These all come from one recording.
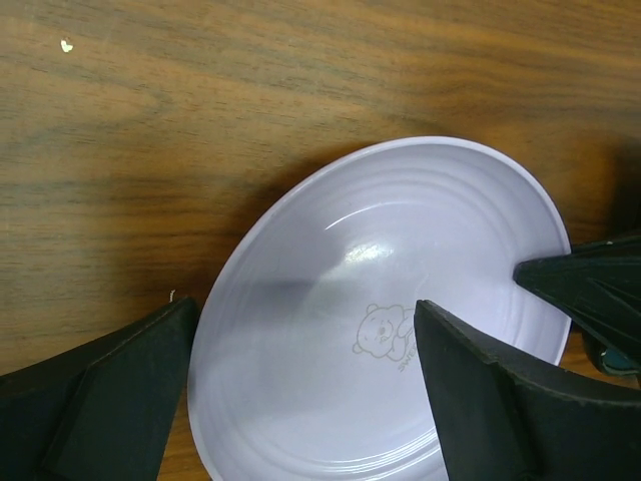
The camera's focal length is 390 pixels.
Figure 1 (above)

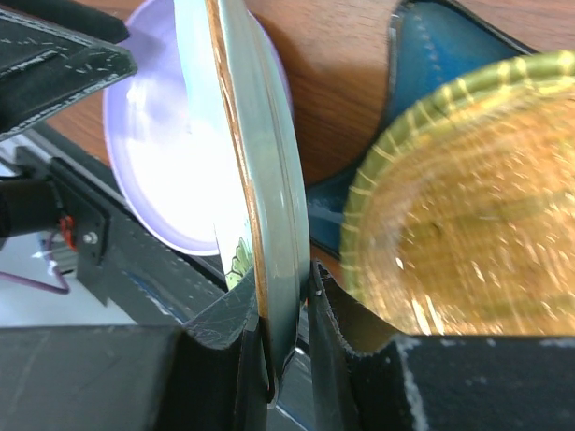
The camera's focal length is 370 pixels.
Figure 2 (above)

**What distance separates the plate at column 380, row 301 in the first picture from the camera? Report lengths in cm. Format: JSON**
{"answer_cm": 19.0}

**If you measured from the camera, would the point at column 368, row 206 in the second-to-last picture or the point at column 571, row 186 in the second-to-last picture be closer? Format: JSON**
{"answer": "point at column 368, row 206 in the second-to-last picture"}

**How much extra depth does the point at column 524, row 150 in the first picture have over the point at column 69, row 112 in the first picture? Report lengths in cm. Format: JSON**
{"answer_cm": 7.3}

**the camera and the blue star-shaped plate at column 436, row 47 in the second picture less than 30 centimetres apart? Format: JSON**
{"answer": true}

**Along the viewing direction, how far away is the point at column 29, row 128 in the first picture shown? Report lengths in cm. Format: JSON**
{"answer_cm": 13.0}

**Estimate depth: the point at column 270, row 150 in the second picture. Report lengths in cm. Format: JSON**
{"answer_cm": 9.8}

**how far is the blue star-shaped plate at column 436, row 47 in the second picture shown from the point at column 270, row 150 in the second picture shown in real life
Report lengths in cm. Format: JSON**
{"answer_cm": 12.2}

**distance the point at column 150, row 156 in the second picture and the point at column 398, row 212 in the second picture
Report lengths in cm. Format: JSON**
{"answer_cm": 24.4}

